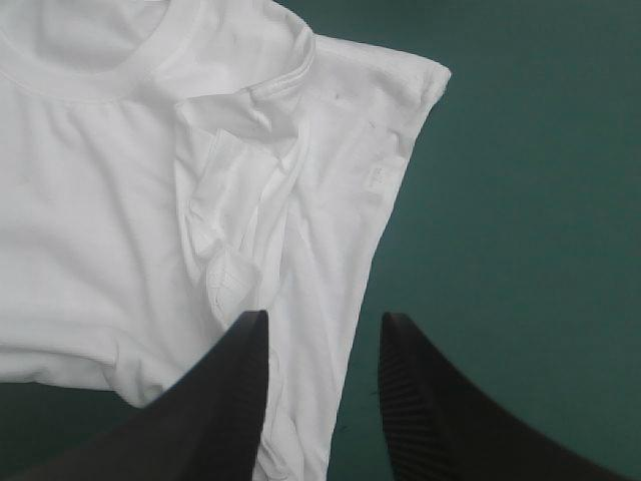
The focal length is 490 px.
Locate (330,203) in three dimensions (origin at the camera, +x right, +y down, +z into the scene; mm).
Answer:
(7, -9, 342)

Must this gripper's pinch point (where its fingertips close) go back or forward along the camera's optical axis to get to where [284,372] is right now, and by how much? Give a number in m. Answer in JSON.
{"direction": "forward", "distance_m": 0.204}

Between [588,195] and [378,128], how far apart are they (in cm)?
15.6

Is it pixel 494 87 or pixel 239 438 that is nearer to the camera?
pixel 239 438

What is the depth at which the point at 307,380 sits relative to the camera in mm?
326

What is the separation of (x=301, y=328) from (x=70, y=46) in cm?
25.3

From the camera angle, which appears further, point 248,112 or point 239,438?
point 248,112

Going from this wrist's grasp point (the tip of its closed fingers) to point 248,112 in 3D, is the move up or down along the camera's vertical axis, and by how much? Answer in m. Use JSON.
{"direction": "up", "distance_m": 0.102}

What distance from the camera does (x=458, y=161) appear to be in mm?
355

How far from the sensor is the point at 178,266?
33.6cm

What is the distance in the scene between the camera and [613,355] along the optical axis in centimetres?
33.9

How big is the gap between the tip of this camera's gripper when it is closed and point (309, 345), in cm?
21.3

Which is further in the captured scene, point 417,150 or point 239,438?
point 417,150

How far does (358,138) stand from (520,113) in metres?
0.120

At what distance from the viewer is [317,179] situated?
34.5 centimetres

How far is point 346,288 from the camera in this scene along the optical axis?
336mm

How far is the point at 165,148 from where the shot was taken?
1.143 ft

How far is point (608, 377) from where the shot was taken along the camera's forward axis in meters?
0.337

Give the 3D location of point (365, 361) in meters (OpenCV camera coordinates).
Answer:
(0.031, 0.097, 0.335)

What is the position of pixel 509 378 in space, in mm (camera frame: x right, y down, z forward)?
(128, 108, 335)

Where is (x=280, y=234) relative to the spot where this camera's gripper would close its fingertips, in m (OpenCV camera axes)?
(-0.028, -0.020, 0.213)

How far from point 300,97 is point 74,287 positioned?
19.7 centimetres

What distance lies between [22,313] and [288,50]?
0.250 metres

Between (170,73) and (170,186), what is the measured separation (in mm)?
80

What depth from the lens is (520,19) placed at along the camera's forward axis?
0.372 metres
